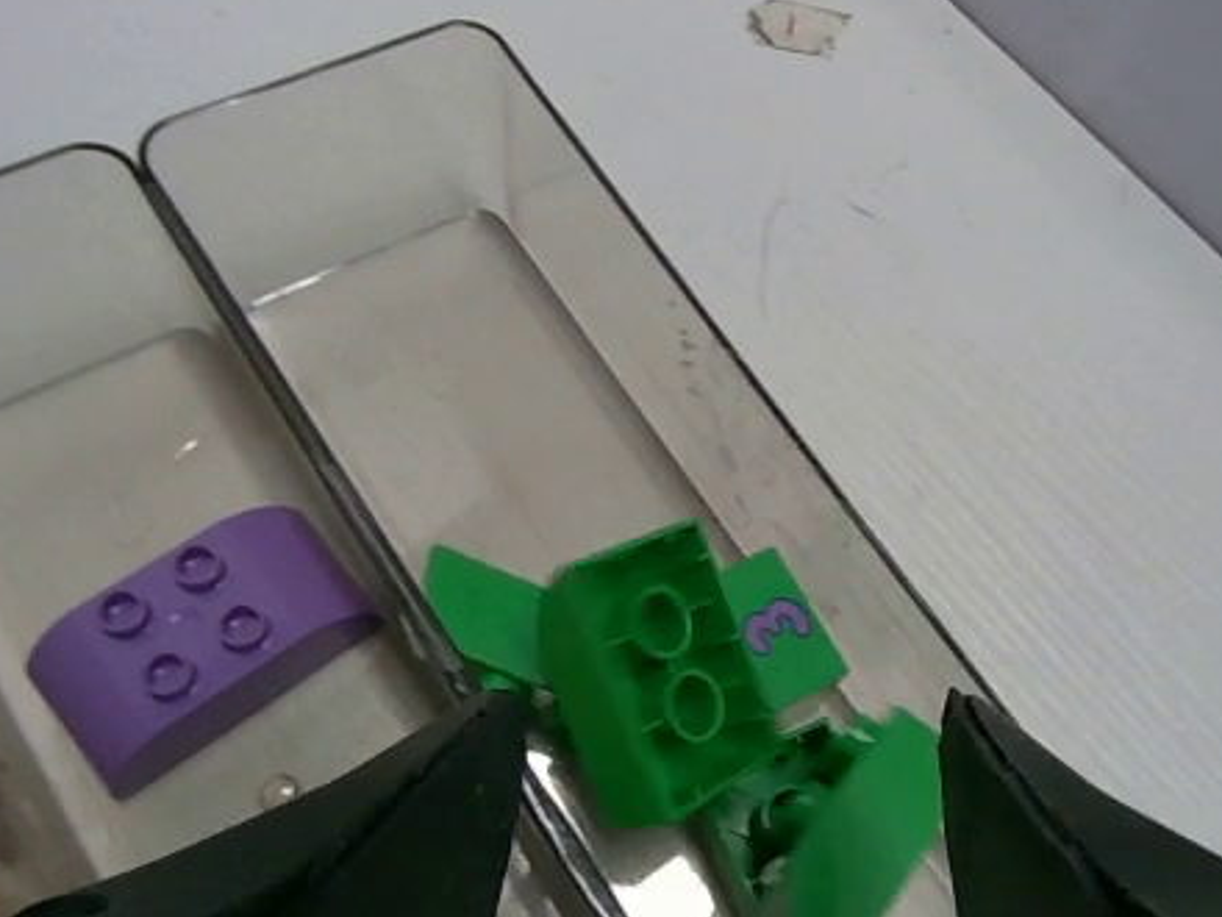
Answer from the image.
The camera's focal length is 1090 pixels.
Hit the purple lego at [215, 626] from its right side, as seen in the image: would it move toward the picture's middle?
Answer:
No.
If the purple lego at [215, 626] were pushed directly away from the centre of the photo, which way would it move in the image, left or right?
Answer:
Left.
